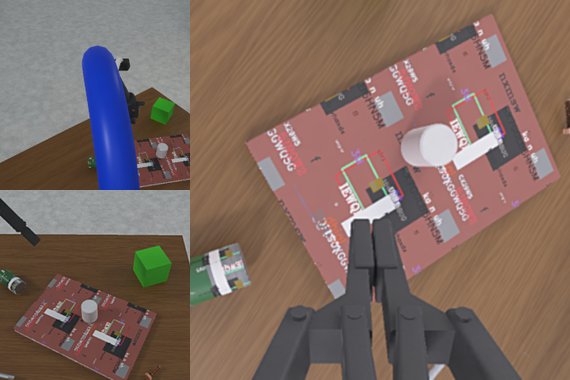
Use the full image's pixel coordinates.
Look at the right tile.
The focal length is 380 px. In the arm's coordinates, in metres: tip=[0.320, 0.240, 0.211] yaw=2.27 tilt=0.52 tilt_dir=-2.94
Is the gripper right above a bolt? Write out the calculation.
Bolt: pixel (569, 120)
Where the gripper would land: (306, 202)
Gap right in the image ≈ 0.257 m
Gap up in the image ≈ 0.076 m
Image right, in the arm's axes = (cos(yaw), sin(yaw)) = (cos(2.27), sin(2.27)) = (-0.644, 0.765)
Image up, in the arm's axes = (-sin(yaw), cos(yaw)) = (-0.765, -0.644)
Move = gap right × image right + gap up × image up = 0.257 × (-0.644, 0.765) + 0.076 × (-0.765, -0.644) = (-0.224, 0.148) m
Goal = tip + move = (0.320, 0.240) + (-0.224, 0.148) = (0.096, 0.388) m
Distance to move = √((-0.224)² + 0.148²) = 0.268 m
Lined up (within 0.02 m)? 0.268 ≥ 0.02, so no
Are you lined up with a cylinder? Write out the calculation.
Cylinder: pixel (430, 146)
Where the gripper would land: (306, 202)
Gap right in the image ≈ 0.088 m
Gap up in the image ≈ 0.045 m
Image right, in the arm's axes = (cos(yaw), sin(yaw)) = (cos(2.27), sin(2.27)) = (-0.644, 0.765)
Image up, in the arm's axes = (-sin(yaw), cos(yaw)) = (-0.765, -0.644)
Move = gap right × image right + gap up × image up = 0.088 × (-0.644, 0.765) + 0.045 × (-0.765, -0.644) = (-0.091, 0.038) m
Goal = tip + move = (0.320, 0.240) + (-0.091, 0.038) = (0.229, 0.278) m
Distance to move = √((-0.091)² + 0.038²) = 0.099 m
Lined up (within 0.02 m)? 0.099 ≥ 0.02, so no
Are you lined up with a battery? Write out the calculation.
Battery: pixel (200, 279)
Where the gripper would land: (306, 202)
Gap right in the image ≈ -0.078 m
Gap up in the image ≈ -0.051 m
Image right, in the arm's axes = (cos(yaw), sin(yaw)) = (cos(2.27), sin(2.27)) = (-0.644, 0.765)
Image up, in the arm's axes = (-sin(yaw), cos(yaw)) = (-0.765, -0.644)
Move = gap right × image right + gap up × image up = -0.078 × (-0.644, 0.765) + (-0.051) × (-0.765, -0.644) = (0.089, -0.027) m
Goal = tip + move = (0.320, 0.240) + (0.089, -0.027) = (0.409, 0.213) m
Distance to move = √(0.089² + (-0.027)²) = 0.093 m
Lined up (within 0.02 m)? 0.093 ≥ 0.02, so no
